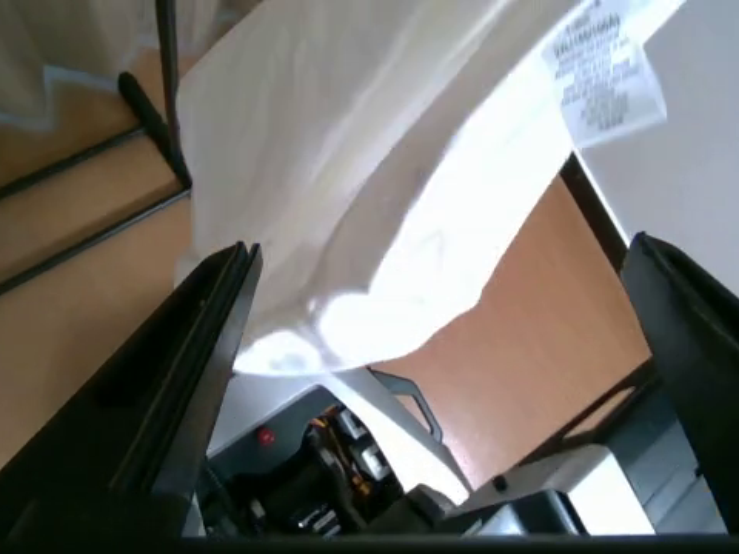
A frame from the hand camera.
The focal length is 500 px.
Seen from the camera, point column 404, row 442 lies at a depth of 99.7 cm.
Seen from the camera, point column 608, row 193 lies at a depth of 141.2 cm.
Seen from the camera, point column 408, row 396 lies at a depth of 105.3 cm.
